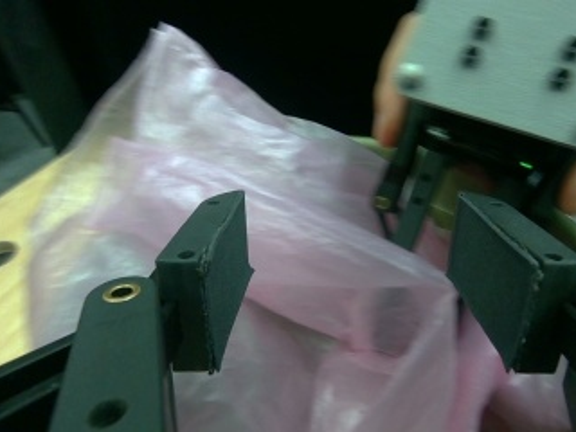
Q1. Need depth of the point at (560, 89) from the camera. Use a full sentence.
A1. From the look of it, the point at (560, 89) is 106 millimeters from the camera.

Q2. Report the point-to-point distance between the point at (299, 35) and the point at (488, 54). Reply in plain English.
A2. Straight-line distance, the point at (299, 35) to the point at (488, 54): 1012 millimeters.

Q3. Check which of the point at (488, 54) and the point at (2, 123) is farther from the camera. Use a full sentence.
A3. Of the point at (488, 54) and the point at (2, 123), the more distant from the viewpoint is the point at (2, 123).

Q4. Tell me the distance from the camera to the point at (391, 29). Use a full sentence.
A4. The point at (391, 29) lies at roughly 932 millimeters from the camera.

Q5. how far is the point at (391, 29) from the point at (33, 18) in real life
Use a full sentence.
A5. A straight line from the point at (33, 18) to the point at (391, 29) would be 1092 millimeters long.

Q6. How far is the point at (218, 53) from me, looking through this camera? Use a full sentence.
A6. The distance from the camera to the point at (218, 53) is 1157 millimeters.

